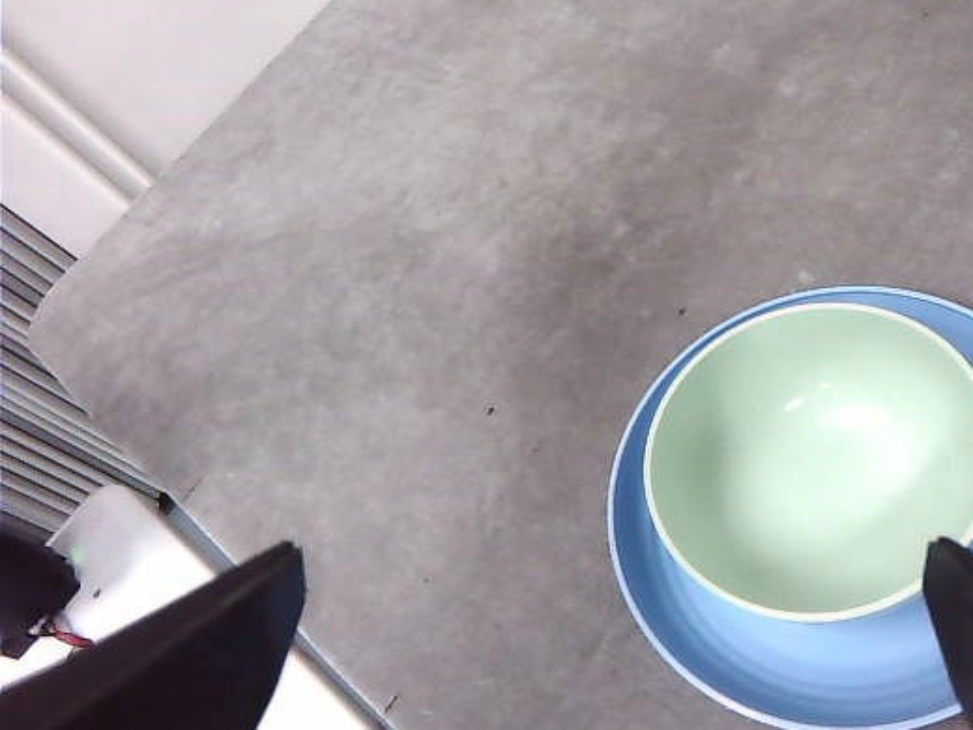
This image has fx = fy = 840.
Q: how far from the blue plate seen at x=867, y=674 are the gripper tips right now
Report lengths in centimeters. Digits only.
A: 24.7
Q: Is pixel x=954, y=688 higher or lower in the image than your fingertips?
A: lower
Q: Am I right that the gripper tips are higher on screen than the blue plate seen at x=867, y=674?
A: yes
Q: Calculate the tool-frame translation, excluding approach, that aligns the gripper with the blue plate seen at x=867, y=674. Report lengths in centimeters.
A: right 9.8, down 16.1
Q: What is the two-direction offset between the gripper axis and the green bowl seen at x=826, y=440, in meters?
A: right 0.098, down 0.102
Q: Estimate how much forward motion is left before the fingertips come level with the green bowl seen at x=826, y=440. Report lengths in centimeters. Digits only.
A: 24.7
